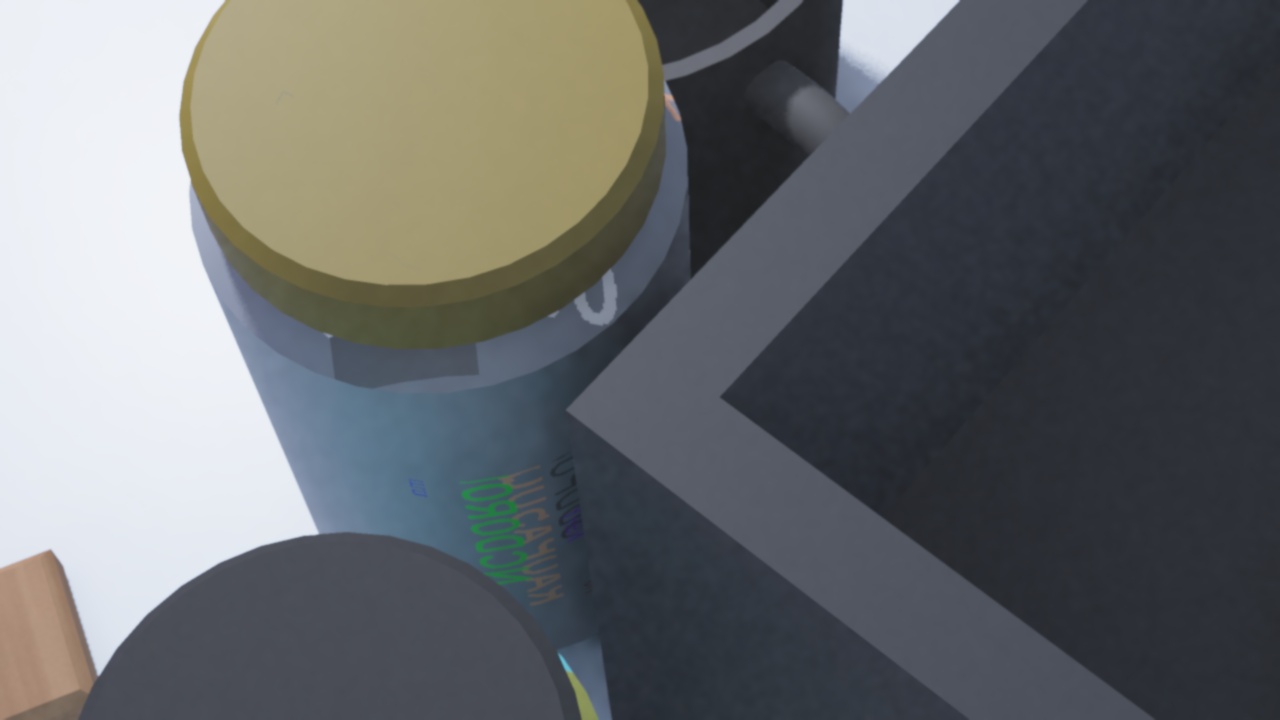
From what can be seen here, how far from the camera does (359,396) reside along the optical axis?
277 mm

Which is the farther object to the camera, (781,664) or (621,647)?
(621,647)

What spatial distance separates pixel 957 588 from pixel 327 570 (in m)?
0.074

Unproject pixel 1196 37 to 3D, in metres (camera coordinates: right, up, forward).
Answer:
(0.092, 0.053, 0.348)

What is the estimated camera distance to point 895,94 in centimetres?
27.7

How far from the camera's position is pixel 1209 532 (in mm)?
373

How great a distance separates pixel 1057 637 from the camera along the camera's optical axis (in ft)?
1.196

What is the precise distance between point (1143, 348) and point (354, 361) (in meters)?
0.174

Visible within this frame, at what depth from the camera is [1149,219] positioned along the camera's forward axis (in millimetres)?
403

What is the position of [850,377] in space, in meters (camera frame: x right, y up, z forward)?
(0.030, -0.002, 0.301)

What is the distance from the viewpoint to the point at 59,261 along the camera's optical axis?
41.0cm

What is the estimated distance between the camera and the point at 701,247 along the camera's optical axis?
1.256ft

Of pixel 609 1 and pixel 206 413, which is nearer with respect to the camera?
pixel 609 1

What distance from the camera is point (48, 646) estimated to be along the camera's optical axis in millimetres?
361

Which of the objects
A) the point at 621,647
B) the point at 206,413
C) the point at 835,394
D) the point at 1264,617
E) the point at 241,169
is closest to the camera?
the point at 241,169

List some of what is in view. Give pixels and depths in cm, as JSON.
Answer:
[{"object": "jar", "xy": [438, 255], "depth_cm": 26.0}]

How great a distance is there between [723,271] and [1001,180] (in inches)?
2.27

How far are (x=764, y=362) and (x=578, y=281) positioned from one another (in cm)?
2.6
